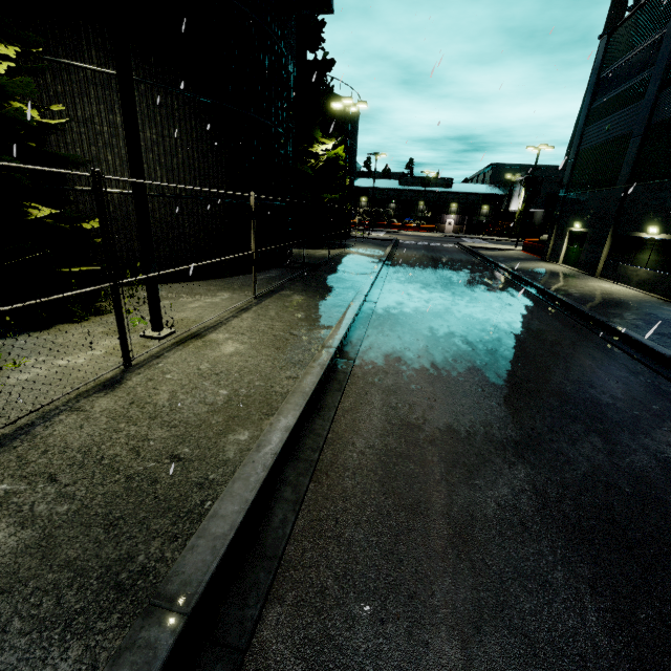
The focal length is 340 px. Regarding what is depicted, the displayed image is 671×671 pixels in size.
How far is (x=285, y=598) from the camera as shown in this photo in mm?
2699

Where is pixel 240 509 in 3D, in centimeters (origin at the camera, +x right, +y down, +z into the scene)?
(-88, 161, 312)

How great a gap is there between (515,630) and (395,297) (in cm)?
1088

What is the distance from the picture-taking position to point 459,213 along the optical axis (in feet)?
220

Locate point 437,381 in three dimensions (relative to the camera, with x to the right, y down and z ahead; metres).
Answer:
(1.96, 0.88, 6.45)

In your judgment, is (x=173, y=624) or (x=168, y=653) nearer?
(x=168, y=653)

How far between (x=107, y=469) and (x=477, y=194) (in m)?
74.2

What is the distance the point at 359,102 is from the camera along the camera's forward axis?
23.2 metres

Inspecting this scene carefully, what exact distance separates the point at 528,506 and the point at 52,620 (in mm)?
4509

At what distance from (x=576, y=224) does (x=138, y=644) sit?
98.5 feet

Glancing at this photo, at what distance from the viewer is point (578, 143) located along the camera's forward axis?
2483 cm

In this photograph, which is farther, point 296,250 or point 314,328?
point 296,250

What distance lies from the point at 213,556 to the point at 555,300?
15.0 meters

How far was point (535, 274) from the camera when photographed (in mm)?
21719

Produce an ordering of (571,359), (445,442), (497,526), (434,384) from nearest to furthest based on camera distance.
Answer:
1. (497,526)
2. (445,442)
3. (434,384)
4. (571,359)

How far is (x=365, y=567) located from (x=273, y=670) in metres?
1.00

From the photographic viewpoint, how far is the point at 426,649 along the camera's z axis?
244 centimetres

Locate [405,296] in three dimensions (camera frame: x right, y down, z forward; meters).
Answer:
(2.71, -1.53, 13.03)

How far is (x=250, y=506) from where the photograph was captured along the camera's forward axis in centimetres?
317

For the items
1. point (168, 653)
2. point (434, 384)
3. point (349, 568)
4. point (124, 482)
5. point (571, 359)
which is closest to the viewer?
point (168, 653)

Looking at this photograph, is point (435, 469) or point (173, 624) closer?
point (173, 624)

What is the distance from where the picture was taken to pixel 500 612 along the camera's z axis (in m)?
2.70

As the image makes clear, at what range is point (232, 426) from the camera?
506 cm
